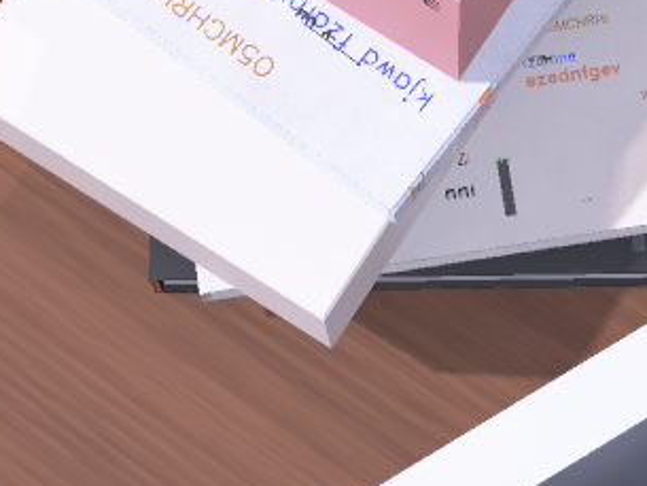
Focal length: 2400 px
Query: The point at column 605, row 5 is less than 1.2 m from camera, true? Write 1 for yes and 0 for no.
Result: 1
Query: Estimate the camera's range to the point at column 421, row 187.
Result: 0.555 m.
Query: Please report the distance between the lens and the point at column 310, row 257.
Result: 0.557 m.
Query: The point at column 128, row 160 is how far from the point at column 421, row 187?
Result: 0.069 m.
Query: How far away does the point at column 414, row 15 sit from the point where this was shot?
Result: 0.524 m.
